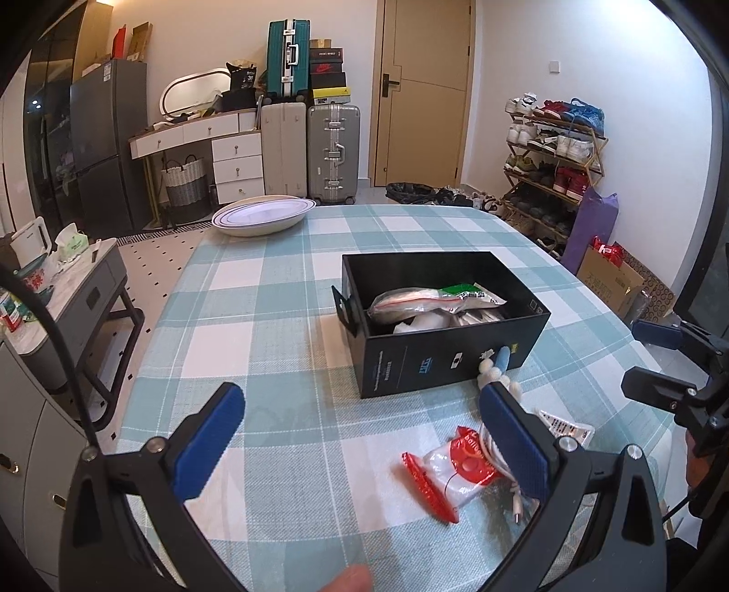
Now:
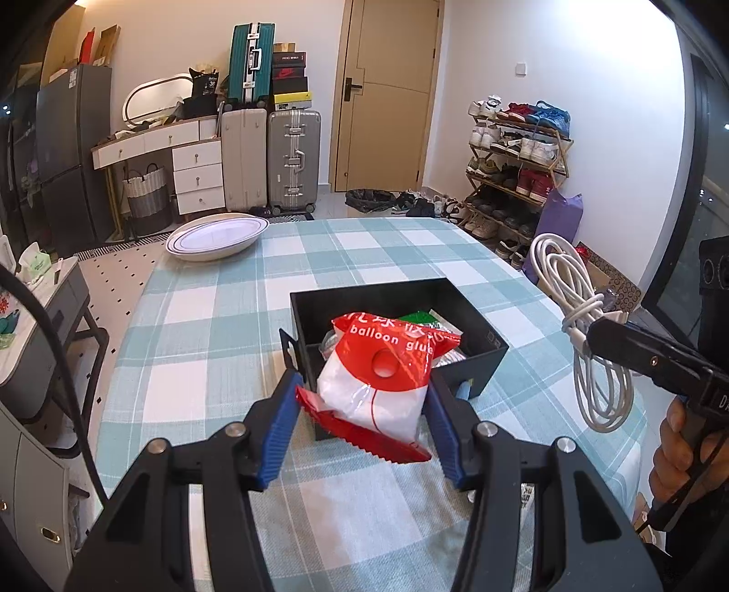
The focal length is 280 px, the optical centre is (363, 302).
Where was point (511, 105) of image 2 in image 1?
[547, 102]
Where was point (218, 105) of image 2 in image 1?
[256, 99]
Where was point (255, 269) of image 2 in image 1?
[301, 244]
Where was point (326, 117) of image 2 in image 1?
[365, 112]
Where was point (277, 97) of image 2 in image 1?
[315, 91]
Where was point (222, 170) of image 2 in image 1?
[262, 162]
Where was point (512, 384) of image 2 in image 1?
[552, 360]
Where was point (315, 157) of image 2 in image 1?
[355, 151]
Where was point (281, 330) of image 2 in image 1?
[334, 288]
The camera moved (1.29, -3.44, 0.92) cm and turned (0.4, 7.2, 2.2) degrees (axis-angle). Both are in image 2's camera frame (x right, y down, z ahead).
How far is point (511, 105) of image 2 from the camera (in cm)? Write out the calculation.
Match in image 1: (547, 102)
Lens distortion: too large to triangulate
Depth by eye ≈ 120.8 cm
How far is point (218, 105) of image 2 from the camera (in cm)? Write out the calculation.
Match in image 1: (256, 99)
Lens distortion: too large to triangulate
Depth by eye ≈ 130.4 cm
